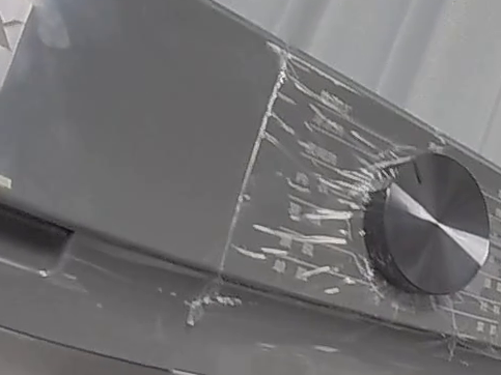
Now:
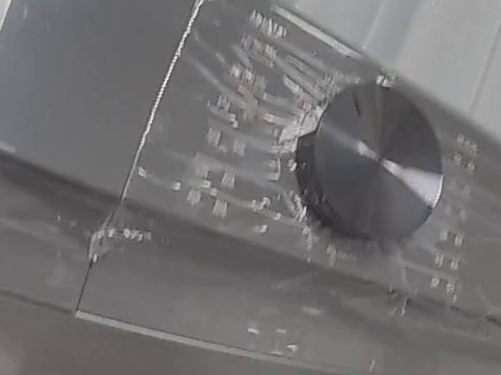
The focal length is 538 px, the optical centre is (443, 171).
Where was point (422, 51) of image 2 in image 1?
[435, 85]
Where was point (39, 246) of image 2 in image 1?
[140, 314]
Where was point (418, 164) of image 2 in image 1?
[471, 227]
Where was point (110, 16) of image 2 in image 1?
[198, 102]
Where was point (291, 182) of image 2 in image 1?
[360, 246]
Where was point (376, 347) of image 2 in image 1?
out of view
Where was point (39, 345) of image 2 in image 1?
out of view
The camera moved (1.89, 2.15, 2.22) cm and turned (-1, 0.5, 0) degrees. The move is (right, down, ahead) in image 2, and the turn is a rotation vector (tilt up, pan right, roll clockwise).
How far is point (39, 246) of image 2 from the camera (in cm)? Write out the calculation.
Same point in image 1: (140, 314)
Lens distortion: too large to triangulate
Depth ≈ 13.4 cm
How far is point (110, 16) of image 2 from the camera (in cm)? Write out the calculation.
Same point in image 1: (198, 102)
Lens distortion: too large to triangulate
Depth ≈ 14.4 cm
